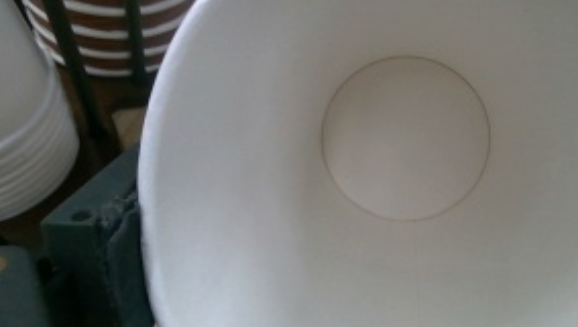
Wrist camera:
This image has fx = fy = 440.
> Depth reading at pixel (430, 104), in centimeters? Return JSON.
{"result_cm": 12.2}
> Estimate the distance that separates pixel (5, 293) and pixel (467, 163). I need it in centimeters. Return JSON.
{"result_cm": 10.9}
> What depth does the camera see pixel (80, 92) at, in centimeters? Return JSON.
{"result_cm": 19.9}
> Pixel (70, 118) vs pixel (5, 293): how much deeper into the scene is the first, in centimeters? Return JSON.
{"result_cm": 14.7}
